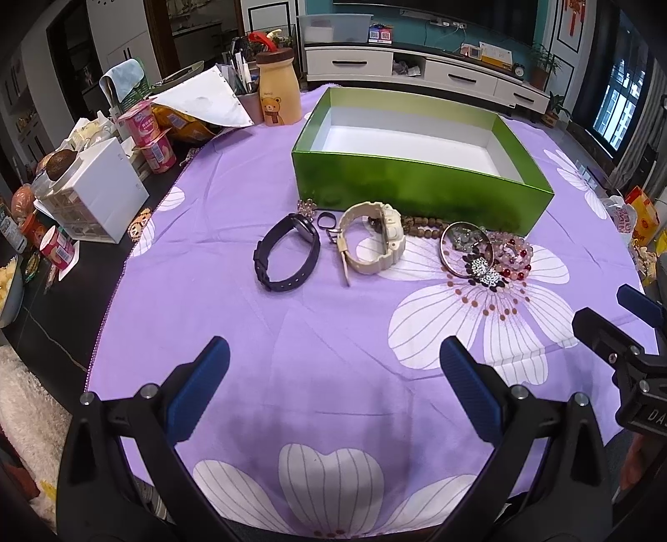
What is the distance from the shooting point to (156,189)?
0.323 m

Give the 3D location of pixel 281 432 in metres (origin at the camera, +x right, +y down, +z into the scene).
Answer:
(-0.038, 0.124, 0.156)

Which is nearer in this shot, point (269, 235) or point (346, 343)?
point (346, 343)

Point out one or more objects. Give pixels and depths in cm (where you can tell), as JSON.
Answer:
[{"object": "purple flowered cloth", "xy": [233, 300], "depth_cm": 21.7}, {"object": "small dark ring", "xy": [327, 220]}, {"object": "silver bangle", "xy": [466, 249]}, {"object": "bear-print bottle", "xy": [277, 94], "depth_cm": 34.6}]

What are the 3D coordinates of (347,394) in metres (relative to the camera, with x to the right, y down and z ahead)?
(0.011, 0.096, 0.172)

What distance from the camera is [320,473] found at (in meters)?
0.138

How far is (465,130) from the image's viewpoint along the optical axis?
33.7cm

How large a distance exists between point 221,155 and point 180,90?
7.69 inches

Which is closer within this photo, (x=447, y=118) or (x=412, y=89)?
(x=447, y=118)

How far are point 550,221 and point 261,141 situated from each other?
45.6 centimetres

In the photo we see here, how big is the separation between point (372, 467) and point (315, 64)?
1.978m

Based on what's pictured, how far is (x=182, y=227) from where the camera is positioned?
269mm

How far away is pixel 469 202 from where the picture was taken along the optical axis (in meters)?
0.228

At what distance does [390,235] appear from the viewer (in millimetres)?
207

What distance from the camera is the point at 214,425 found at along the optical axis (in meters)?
0.156

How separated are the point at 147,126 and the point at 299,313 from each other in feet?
1.216

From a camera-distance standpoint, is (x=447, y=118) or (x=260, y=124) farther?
(x=260, y=124)

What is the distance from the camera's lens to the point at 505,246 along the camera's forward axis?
0.782ft
